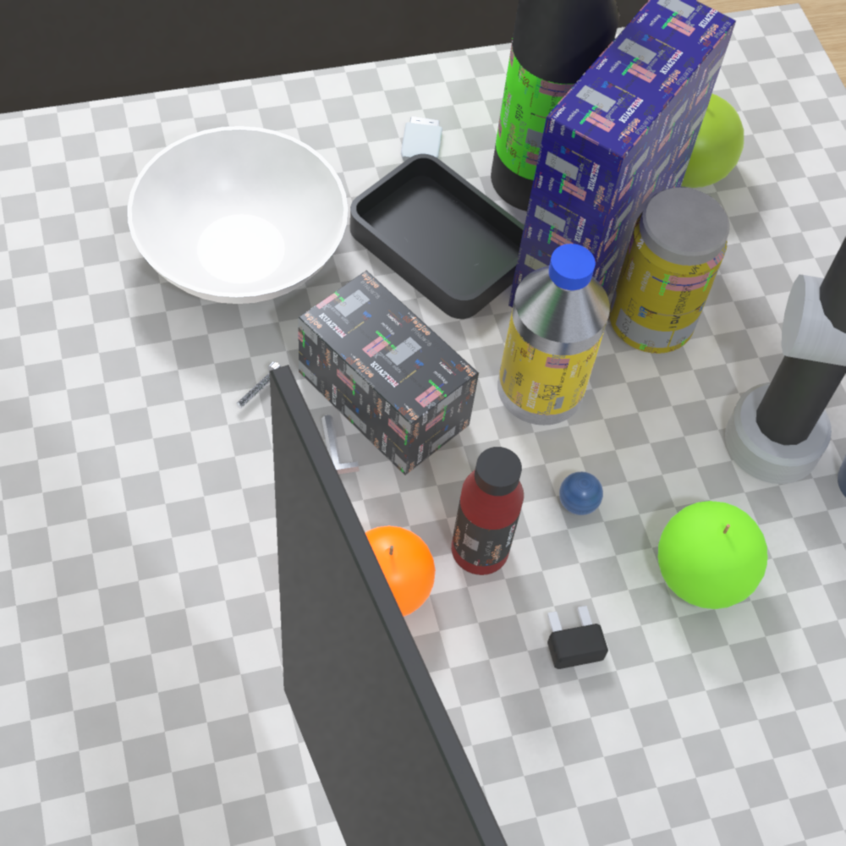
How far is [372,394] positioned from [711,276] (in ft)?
0.87

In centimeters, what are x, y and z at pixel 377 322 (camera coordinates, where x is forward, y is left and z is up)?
(103.3, 3.3, 7.3)

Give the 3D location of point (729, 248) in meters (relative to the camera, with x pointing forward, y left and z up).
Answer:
(1.187, -0.256, 0.146)

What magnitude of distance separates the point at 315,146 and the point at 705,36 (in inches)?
14.19

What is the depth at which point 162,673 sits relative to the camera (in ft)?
3.16

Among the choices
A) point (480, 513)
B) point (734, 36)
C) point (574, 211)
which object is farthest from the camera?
point (734, 36)

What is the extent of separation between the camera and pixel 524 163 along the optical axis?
1.15 meters

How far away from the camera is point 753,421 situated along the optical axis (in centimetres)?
105.7

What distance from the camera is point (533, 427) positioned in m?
1.08

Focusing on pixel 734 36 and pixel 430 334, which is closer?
pixel 430 334

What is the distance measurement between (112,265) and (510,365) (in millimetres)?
335

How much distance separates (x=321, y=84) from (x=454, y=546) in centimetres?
47.0

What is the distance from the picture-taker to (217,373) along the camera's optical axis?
1.09 m

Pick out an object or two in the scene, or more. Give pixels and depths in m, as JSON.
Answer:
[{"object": "bowl", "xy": [238, 214], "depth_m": 1.165}, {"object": "bolt", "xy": [257, 387], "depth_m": 1.074}]

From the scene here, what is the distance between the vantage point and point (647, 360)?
1122 millimetres

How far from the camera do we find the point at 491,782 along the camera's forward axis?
93.9cm

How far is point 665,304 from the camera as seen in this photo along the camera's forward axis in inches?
41.87
